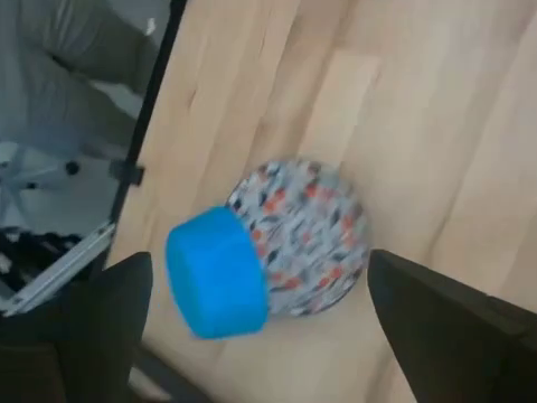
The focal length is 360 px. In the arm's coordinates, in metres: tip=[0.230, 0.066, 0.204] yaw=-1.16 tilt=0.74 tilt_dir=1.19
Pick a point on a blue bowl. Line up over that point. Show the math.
Blue bowl: pixel (216, 287)
Spot straight below the gripper: (387, 259)
Gap right in the image: about -0.105 m
Gap up in the image: about -0.021 m
Image right, in the arm's axes = (cos(yaw), sin(yaw)) = (cos(-1.16), sin(-1.16)) = (0.399, -0.917)
Image up, in the arm's axes = (-sin(yaw), cos(yaw)) = (0.917, 0.399)
Move = gap right * image right + gap up * image up = -0.105 * (0.399, -0.917) + (-0.021) * (0.917, 0.399) = (-0.061, 0.088) m
Target = tip + move = (0.230, 0.066) + (-0.061, 0.088) = (0.169, 0.154) m
Distance to move = sqrt((-0.061)^2 + 0.088^2) = 0.107 m
Lined up already (within 0.02 m)? 0.107 >= 0.02, so no
